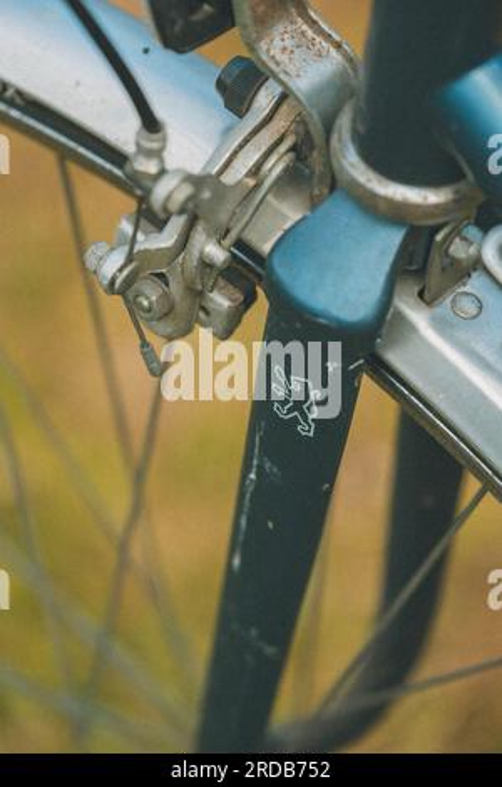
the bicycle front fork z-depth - 552 millimeters
